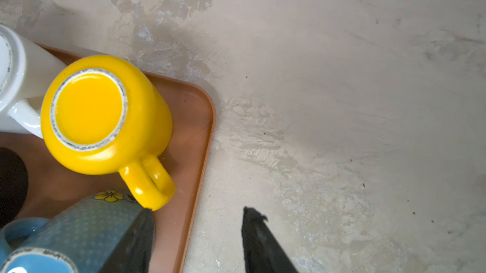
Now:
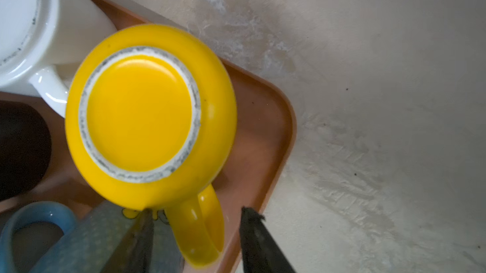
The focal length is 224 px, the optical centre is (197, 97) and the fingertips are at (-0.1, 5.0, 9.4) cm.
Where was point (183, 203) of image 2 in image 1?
[130, 162]
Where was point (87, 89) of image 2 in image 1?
[54, 101]
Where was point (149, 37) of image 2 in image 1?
[90, 63]
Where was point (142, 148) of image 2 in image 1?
[94, 127]
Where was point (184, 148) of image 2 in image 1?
[120, 121]
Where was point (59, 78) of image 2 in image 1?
[31, 107]
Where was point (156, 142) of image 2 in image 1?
[103, 121]
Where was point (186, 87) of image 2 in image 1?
[116, 86]
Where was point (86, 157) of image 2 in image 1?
[59, 143]
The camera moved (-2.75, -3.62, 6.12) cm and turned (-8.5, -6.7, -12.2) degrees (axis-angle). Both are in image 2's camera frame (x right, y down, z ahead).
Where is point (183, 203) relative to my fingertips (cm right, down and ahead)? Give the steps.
In image 1: (130, 162)
Lens distortion: small
With the camera's turn undone = (130, 162) rotated by (8.5, 6.7, 12.2) degrees = (151, 114)
Disparity in y = 114 − 203 = -89 px
Pixels from centre = 114 − 97 = 17 px
Depth = (focal length × move down − pixels from centre × move ahead) ÷ disparity = (224 × (-3.62) − 17 × 6.12) ÷ (-89) = (-810.88 − 104.04) ÷ (-89) = -914.92 ÷ (-89) = 10.3 cm
Right of the camera ≈ -0.6 cm
Down from the camera ≈ 4.6 cm
From the fingertips = (right, down, depth) − fingertips = (-0.6, 4.6, 10.3) − (-0.1, 5.0, 9.4) = (-0.5, -0.4, 0.9) cm
Between the fingers? maybe
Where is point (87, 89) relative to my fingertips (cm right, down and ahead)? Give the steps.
In image 1: (54, 101)
Lens distortion: small
With the camera's turn undone = (54, 101) rotated by (8.5, 6.7, 12.2) degrees = (92, 42)
Disparity in y = 42 − 89 = -47 px
Pixels from centre = 42 − 97 = -55 px
Depth = (focal length × move down − pixels from centre × move ahead) ÷ disparity = (224 × (-3.62) − (-55) × 6.12) ÷ (-47) = (-810.88 − (-336.6)) ÷ (-47) = -474.28 ÷ (-47) = 10.1 cm
Right of the camera = (x − centre x) × depth ÷ focal length = (87 − 197) × 10.1 ÷ 224 = -5.0 cm
Down from the camera = (y − centre y) × depth ÷ focal length = (89 − 97) × 10.1 ÷ 224 = -0.4 cm
From the fingertips = (right, down, depth) − fingertips = (-5.0, -0.4, 10.1) − (-0.1, 5.0, 9.4) = (-4.9, -5.4, 0.7) cm
Between the fingers? no
